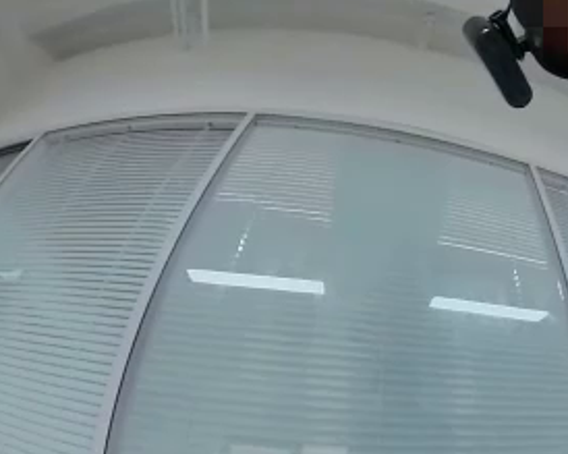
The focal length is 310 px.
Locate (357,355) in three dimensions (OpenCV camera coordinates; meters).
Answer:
(0.140, 0.262, 0.609)

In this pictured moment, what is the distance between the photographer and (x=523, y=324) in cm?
58.2

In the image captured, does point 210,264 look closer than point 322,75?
Yes

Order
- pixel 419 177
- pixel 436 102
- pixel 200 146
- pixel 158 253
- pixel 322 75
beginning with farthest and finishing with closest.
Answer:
pixel 322 75 > pixel 436 102 > pixel 200 146 > pixel 419 177 > pixel 158 253

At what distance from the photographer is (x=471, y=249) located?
2.530 ft

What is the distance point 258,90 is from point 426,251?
43.19 inches

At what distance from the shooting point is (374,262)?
0.778 metres

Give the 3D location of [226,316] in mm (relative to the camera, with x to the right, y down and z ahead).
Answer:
(-133, 190, 728)

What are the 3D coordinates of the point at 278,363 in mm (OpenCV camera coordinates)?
(-24, 272, 627)

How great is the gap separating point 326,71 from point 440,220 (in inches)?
43.61

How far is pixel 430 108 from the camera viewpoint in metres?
1.340

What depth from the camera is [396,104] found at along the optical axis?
135.8 cm

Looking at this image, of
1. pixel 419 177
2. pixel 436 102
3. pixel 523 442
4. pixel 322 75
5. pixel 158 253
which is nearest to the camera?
pixel 523 442

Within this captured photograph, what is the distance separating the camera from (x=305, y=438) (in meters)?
0.509

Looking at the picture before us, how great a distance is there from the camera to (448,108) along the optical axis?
53.06 inches

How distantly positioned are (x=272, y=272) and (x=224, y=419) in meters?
0.355

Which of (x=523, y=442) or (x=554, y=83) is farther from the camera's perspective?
(x=554, y=83)

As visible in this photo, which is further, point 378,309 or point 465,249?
point 465,249

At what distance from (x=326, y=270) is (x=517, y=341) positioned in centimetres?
50.3

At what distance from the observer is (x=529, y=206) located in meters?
0.883

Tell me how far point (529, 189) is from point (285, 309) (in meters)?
0.963

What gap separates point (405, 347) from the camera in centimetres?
60.1

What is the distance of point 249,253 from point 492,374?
25.95 inches
